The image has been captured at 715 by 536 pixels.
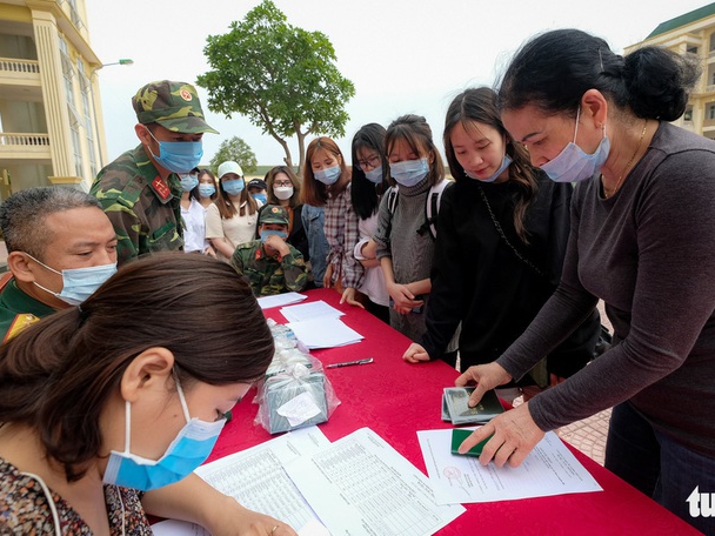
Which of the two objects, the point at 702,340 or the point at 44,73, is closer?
the point at 702,340

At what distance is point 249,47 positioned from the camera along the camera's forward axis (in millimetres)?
14337

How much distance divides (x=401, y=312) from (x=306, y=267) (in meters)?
0.96

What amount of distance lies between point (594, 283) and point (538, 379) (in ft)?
2.72

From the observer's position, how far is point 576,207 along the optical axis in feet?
4.03

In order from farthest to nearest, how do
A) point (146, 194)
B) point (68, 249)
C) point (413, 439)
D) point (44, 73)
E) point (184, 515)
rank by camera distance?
point (44, 73)
point (146, 194)
point (68, 249)
point (413, 439)
point (184, 515)

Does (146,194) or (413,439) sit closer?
(413,439)

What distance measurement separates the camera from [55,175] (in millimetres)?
14717

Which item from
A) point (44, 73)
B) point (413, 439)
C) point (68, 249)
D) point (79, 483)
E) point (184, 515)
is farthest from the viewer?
point (44, 73)

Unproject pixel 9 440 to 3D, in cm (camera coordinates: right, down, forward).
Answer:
(-53, 26, 70)

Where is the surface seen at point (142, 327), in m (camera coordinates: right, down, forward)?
(-0.33, 0.09, 0.70)

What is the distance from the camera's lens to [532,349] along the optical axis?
1.24 m

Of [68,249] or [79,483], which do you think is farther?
[68,249]

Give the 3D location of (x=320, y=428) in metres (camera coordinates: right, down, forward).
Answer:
(-0.10, 0.43, 1.20)

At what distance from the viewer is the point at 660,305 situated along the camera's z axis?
2.61 feet

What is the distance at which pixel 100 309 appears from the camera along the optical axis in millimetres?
740

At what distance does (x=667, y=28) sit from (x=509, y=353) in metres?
35.2

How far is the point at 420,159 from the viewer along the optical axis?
2008 mm

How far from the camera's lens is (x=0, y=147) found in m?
13.8

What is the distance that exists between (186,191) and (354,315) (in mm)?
2222

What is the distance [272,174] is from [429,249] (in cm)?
217

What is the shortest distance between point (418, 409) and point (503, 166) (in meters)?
0.91

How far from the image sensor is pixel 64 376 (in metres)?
0.69
